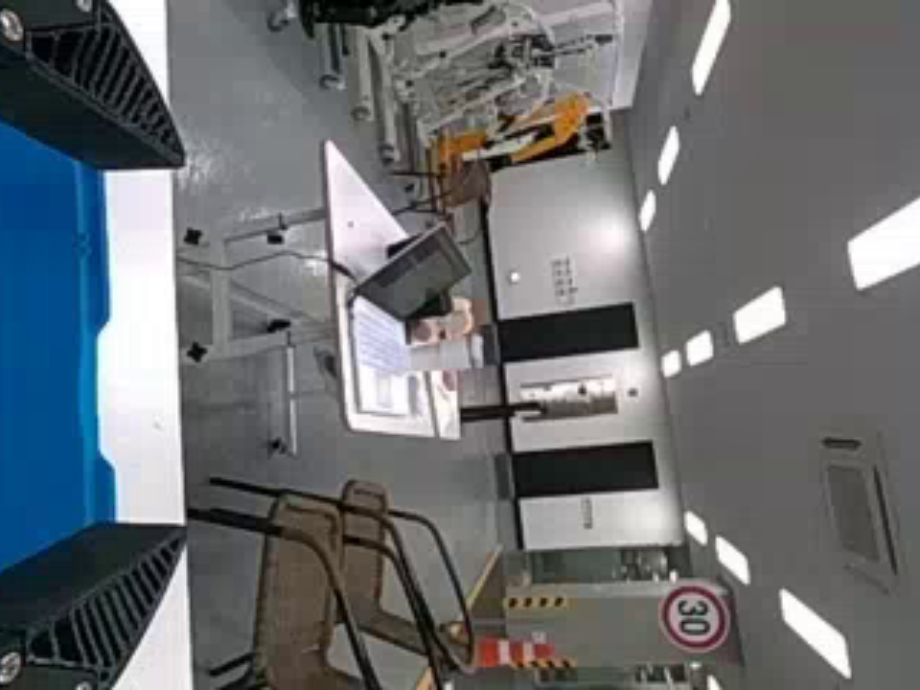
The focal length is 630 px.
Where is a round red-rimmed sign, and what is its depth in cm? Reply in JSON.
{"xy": [694, 616], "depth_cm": 434.9}
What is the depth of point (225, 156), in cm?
237.7
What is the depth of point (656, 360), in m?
8.448
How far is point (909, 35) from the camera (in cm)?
279.3
